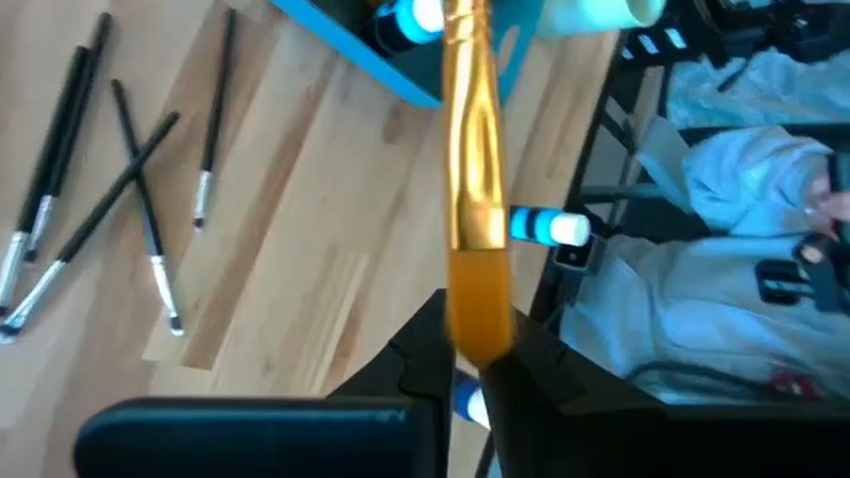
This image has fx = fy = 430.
Compute the distance from the fingertips to the orange-handled brush seen at (x=473, y=158). Report lengths in cm.
5.0
